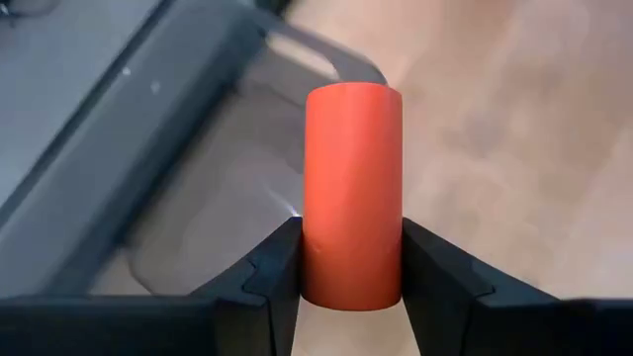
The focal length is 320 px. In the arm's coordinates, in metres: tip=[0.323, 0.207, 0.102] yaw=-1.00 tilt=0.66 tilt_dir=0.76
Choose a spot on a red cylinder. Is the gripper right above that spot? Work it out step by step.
Red cylinder: pixel (351, 188)
Where the gripper would land: (348, 237)
Gap right in the picture ≈ 0.003 m
Gap up in the picture ≈ 0.010 m
Picture right, in the arm's axes = (cos(yaw), sin(yaw)) = (cos(-1.00), sin(-1.00)) = (0.540, -0.841)
Picture up, in the arm's axes = (-sin(yaw), cos(yaw)) = (0.841, 0.540)
Move = gap right × picture right + gap up × picture up = 0.003 × (0.540, -0.841) + 0.010 × (0.841, 0.540) = (0.010, 0.003) m
Goal = tip + move = (0.323, 0.207) + (0.010, 0.003) = (0.333, 0.210) m
Length of the move = √(0.010² + 0.003²) = 0.010 m
Lined up (within 0.02 m)? 0.010 < 0.02, so yes
